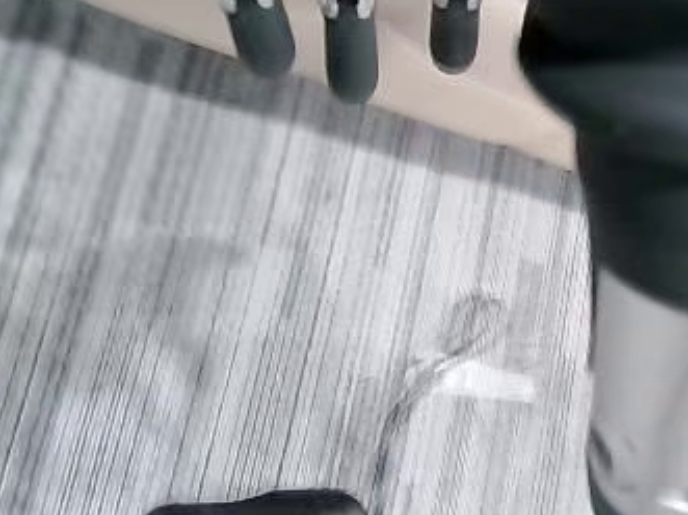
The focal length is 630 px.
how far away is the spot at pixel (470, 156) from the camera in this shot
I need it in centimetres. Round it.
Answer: 65 centimetres
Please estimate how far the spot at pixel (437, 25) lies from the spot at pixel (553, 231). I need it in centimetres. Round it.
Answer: 57 centimetres
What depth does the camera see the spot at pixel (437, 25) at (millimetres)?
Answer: 158 millimetres
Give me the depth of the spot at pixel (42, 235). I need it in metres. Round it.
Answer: 0.55 metres
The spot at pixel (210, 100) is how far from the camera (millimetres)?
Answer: 577 millimetres
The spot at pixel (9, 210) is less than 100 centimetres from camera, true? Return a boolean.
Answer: true
